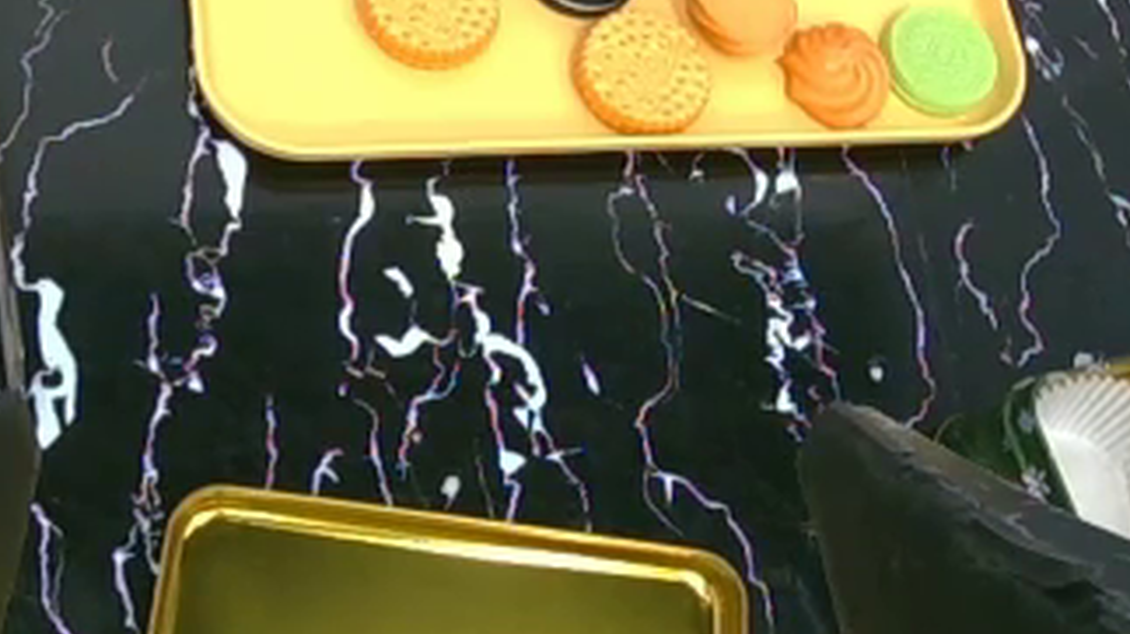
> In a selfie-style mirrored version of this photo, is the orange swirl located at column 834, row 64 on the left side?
Yes
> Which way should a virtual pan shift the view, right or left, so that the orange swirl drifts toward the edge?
Left
